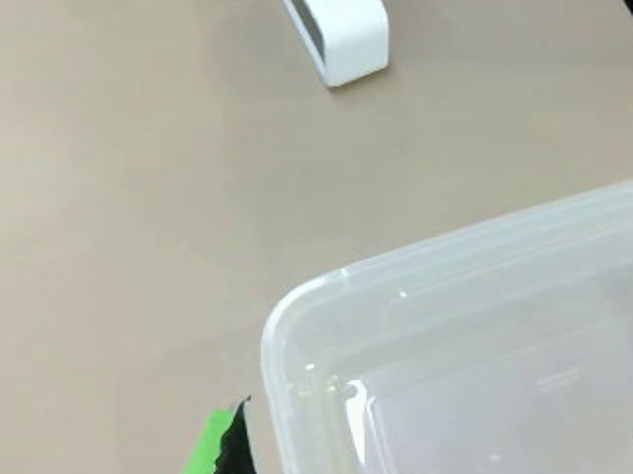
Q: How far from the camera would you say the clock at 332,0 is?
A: 47.4 cm.
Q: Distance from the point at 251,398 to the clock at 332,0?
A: 27.0 cm.
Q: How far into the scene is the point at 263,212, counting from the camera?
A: 48.9 cm.
